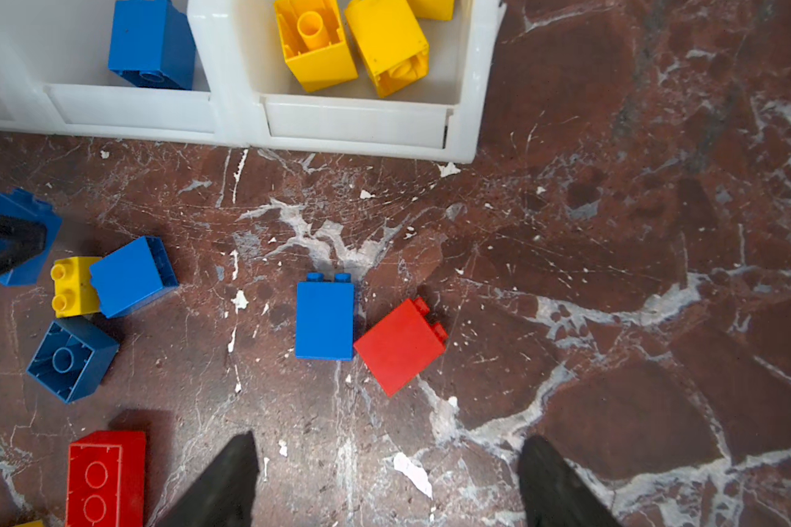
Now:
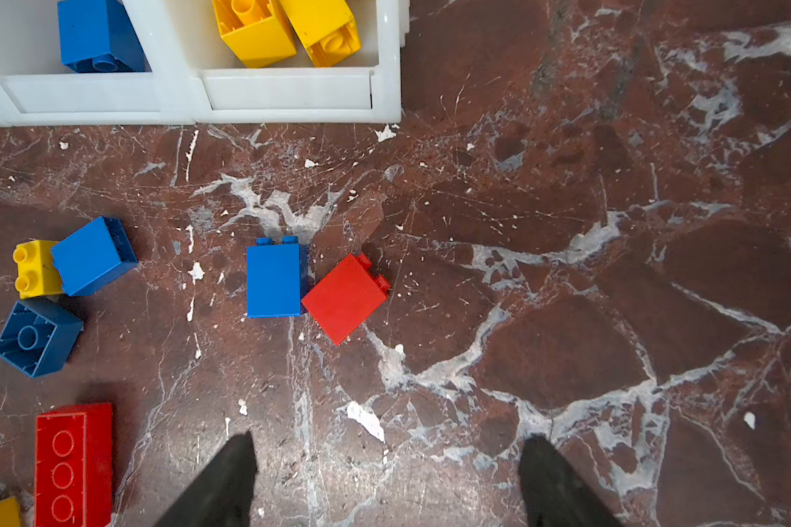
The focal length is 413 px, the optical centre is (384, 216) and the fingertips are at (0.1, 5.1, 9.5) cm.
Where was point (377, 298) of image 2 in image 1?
[435, 348]
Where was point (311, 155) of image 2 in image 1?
[368, 186]
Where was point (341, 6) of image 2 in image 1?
[416, 33]
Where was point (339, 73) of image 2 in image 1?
[413, 109]
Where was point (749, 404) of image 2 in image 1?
out of view
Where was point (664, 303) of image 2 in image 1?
[744, 378]
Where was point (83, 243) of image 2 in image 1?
[124, 263]
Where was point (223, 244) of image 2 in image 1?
[270, 273]
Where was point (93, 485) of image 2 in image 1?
[125, 521]
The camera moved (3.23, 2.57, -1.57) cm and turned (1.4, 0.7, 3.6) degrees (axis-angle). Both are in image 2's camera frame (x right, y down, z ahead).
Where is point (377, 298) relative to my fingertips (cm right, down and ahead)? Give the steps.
In image 1: (435, 348)
Lens distortion: small
Without the rotation = (435, 348) rotated by (-1.4, -0.7, -3.6) degrees = (439, 356)
Shift in x = 439 - 377 = 62 px
Pixels from centre = 439 - 384 = 55 px
Depth = (focal length × move right - pixels from centre × move ahead) / shift = (413 × 3.23 - 55 × (-1.57)) / 62 = (1333.99 - (-86.35)) / 62 = 1420.34 / 62 = 22.9 cm
Right of the camera ≈ -0.4 cm
Down from the camera ≈ 4.2 cm
From the fingertips = (right, down, depth) - fingertips = (-0.4, 4.2, 22.9) - (0.1, 5.1, 9.5) = (-0.5, -0.9, 13.4) cm
Would the fingertips close on that exact spot? no
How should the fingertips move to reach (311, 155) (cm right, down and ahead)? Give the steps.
In image 1: (368, 186)
Lens distortion: small
Without the rotation = (368, 186) rotated by (-1.4, -0.7, -3.6) degrees = (361, 197)
Shift in x = 361 - 311 = 50 px
Pixels from centre = 361 - 384 = -23 px
Depth = (focal length × move right - pixels from centre × move ahead) / shift = (413 × 3.23 - (-23) × (-1.57)) / 50 = (1333.99 - 36.11) / 50 = 1297.88 / 50 = 26.0 cm
Right of the camera ≈ -4.6 cm
Down from the camera ≈ -3.5 cm
From the fingertips = (right, down, depth) - fingertips = (-4.6, -3.5, 26.0) - (0.1, 5.1, 9.5) = (-4.7, -8.6, 16.5) cm
Would the fingertips close on that exact spot? no
